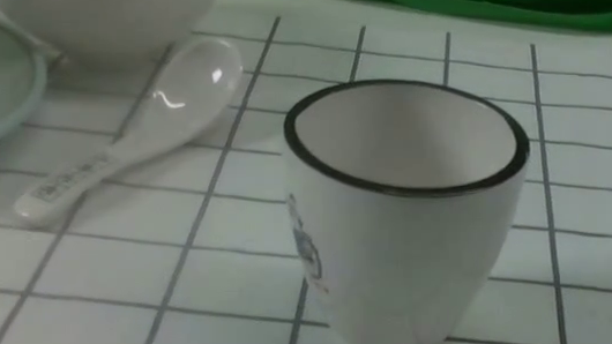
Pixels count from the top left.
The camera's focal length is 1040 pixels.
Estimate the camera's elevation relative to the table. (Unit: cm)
It's 22.9 cm up.
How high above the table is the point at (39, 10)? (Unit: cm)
It's 3.7 cm up.
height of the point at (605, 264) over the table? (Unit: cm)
Its height is 0.0 cm.
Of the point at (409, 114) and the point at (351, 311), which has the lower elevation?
The point at (351, 311) is lower.
